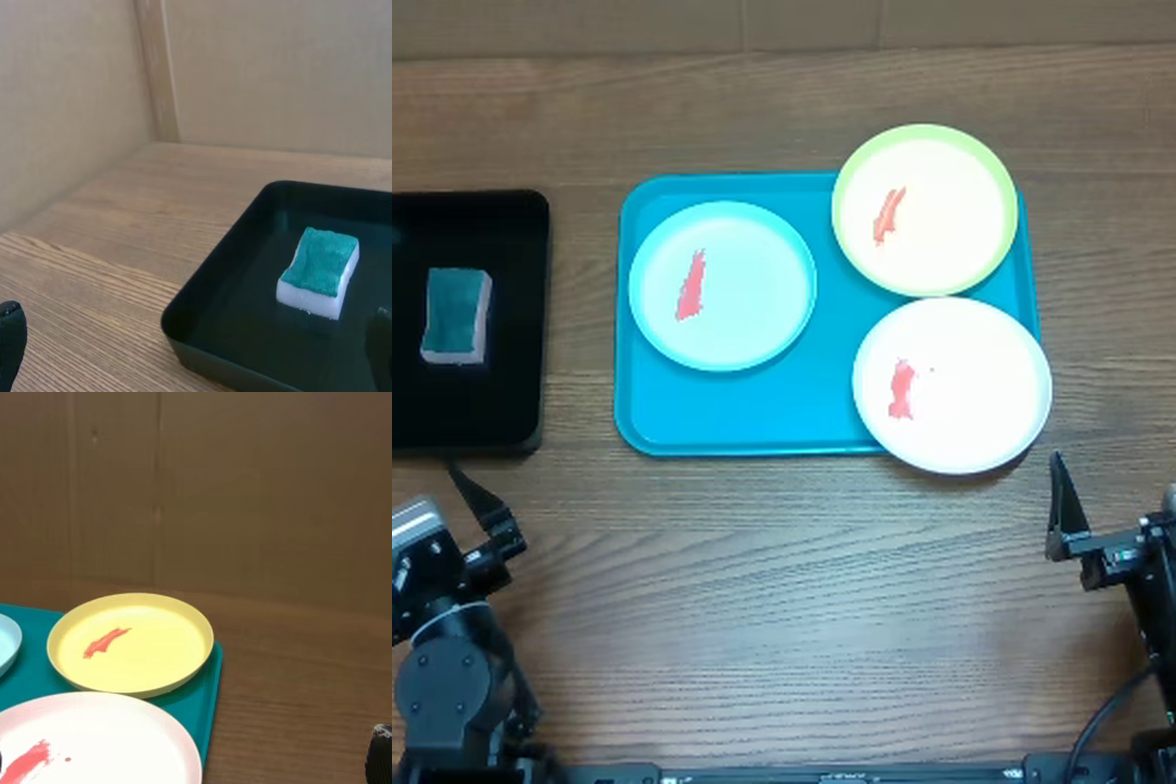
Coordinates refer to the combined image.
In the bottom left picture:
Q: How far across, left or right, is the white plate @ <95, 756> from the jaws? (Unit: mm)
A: 69 mm to the left
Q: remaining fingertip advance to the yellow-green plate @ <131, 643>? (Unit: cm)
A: 32 cm
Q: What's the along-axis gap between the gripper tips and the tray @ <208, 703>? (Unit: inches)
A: 9 in
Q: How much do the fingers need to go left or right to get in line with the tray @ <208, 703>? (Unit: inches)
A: 1 in to the right
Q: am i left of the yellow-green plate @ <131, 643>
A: no
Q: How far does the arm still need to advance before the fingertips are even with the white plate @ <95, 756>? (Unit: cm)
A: 16 cm
